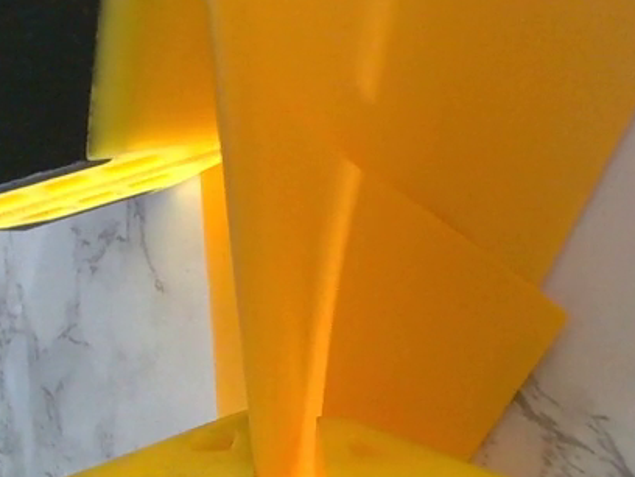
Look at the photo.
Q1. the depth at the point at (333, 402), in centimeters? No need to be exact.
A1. The point at (333, 402) is at a depth of 10 cm.

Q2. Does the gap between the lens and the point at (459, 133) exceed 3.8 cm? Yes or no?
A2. yes

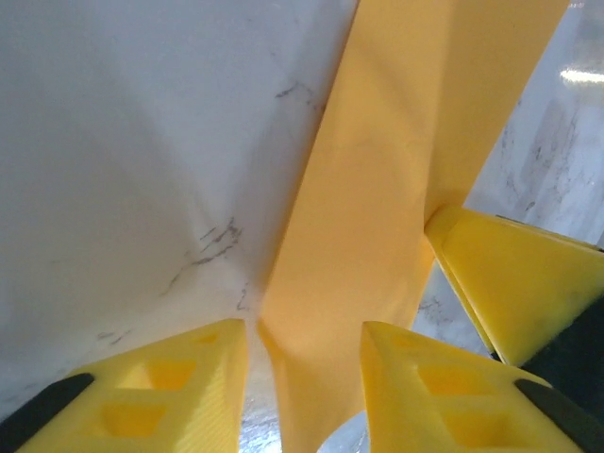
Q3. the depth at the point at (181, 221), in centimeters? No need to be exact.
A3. The point at (181, 221) is at a depth of 7 cm.

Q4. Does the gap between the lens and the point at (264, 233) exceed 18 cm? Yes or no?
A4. no

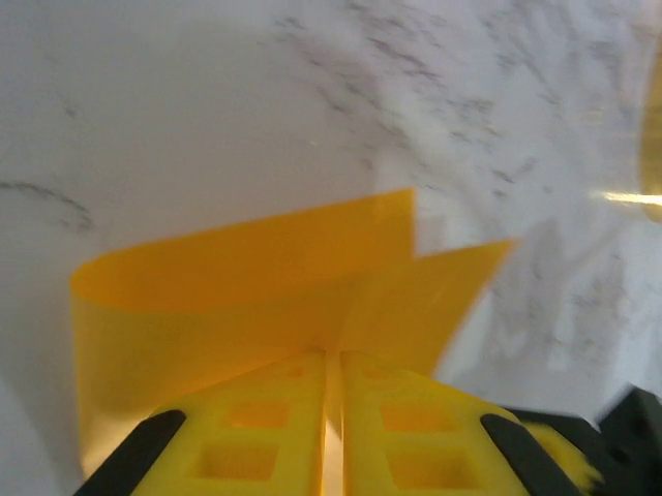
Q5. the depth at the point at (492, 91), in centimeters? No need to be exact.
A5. The point at (492, 91) is at a depth of 14 cm.

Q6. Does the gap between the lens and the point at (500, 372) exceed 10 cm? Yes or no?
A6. yes

